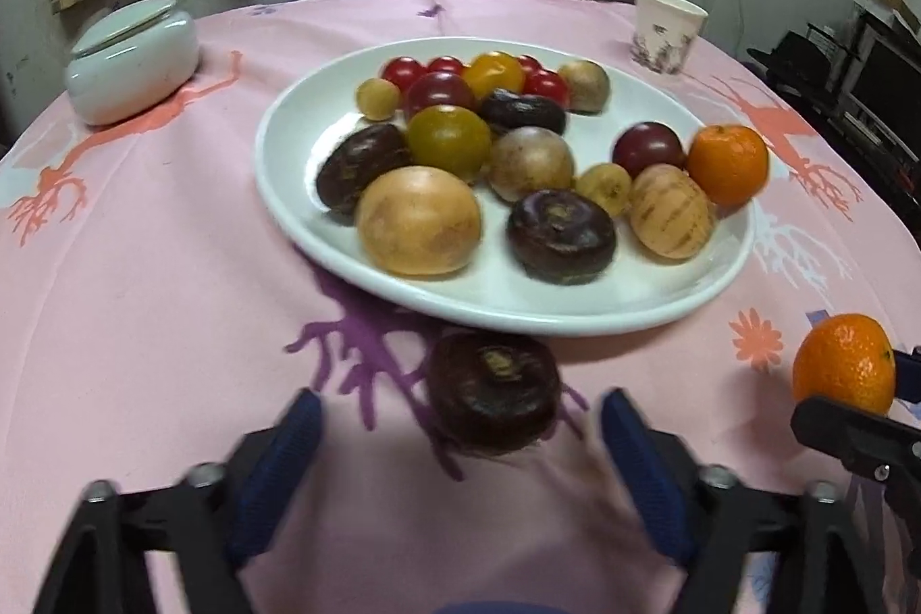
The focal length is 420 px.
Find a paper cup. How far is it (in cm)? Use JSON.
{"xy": [668, 23], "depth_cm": 28.6}
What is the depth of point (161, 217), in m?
0.175
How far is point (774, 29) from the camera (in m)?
0.888
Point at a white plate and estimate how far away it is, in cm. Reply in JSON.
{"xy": [638, 294], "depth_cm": 15.7}
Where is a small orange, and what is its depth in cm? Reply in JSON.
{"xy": [728, 157], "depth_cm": 15.4}
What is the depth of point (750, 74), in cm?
39.9
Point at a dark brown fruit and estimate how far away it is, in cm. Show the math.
Position in the image: (492, 386)
Edges: (429, 394), (560, 394)
Apparent span = 560 − 429 = 131 px
True span ≈ 3.8 cm
Depth = focal length × true span / apparent span = 420 × 3.8 / 131 = 12.2 cm
